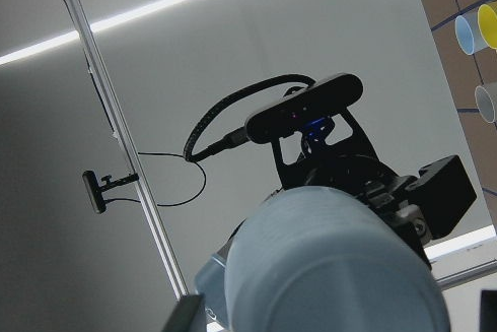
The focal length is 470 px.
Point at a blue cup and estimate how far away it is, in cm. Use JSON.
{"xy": [467, 27], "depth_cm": 88.3}
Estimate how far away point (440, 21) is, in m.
1.223
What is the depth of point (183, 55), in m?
2.089
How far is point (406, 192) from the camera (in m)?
0.240
